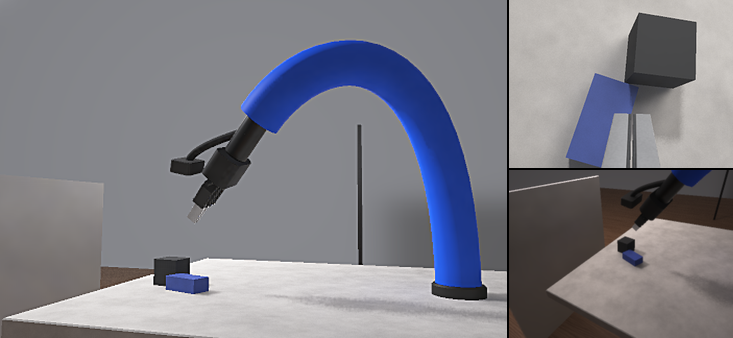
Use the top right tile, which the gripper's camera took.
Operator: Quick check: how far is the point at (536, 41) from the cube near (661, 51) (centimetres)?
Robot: Approx. 11.9 centimetres
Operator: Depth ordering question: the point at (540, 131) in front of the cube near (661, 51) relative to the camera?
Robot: No
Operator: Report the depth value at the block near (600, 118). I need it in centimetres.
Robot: Approx. 18.2 centimetres
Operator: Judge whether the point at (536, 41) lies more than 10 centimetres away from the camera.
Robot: Yes
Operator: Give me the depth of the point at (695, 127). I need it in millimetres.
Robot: Approx. 218 millimetres
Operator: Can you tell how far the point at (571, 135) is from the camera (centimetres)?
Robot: Approx. 20.2 centimetres
